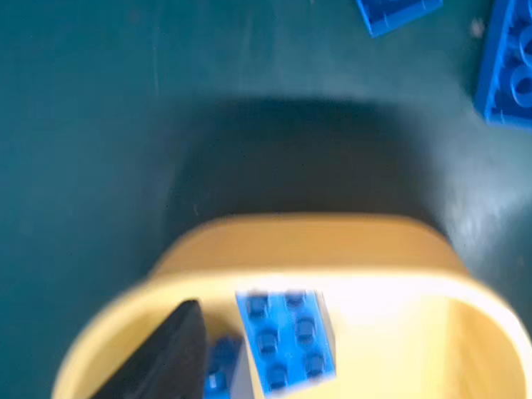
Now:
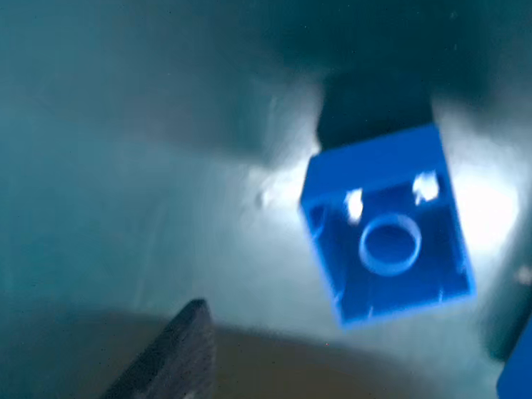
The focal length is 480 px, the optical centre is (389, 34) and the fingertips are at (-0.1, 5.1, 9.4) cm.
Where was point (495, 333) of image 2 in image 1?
[466, 75]
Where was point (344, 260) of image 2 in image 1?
out of view
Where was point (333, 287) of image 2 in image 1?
[363, 8]
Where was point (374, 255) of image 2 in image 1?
out of view
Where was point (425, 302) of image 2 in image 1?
[415, 8]
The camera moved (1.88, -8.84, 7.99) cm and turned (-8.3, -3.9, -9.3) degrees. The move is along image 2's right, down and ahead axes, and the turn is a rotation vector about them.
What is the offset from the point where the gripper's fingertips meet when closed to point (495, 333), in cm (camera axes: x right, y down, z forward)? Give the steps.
Same point in image 1: (466, 75)
Lens distortion: small
Corrected for the turn = (466, 75) rotated by (8.3, 3.9, 9.3) degrees = (497, 20)
Disparity in y = 20 - 333 = -313 px
Pixels from centre = 20 - 34 = -14 px
Depth = (focal length · move down - pixels from centre · move ahead) / disparity = (480 · (-8.84) - (-14) · 7.99) / (-313) = (-4243.2 - (-111.86)) / (-313) = -4131.34 / (-313) = 13.2 cm
Right of the camera ≈ 2.9 cm
Down from the camera ≈ 7.6 cm
Offset = (right, down, depth) - fingertips = (2.9, 7.6, 13.2) - (-0.1, 5.1, 9.4) = (3.0, 2.5, 3.8) cm
Between the fingers? no
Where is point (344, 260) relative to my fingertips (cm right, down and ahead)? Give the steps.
Same point in image 1: out of view, so can't triangulate
Estimated depth ≈ 11.2 cm
Right of the camera ≈ -1.0 cm
Down from the camera ≈ 4.9 cm
Offset = (right, down, depth) - fingertips = (-1.0, 4.9, 11.2) - (-0.1, 5.1, 9.4) = (-0.9, -0.2, 1.8) cm
Between the fingers? no
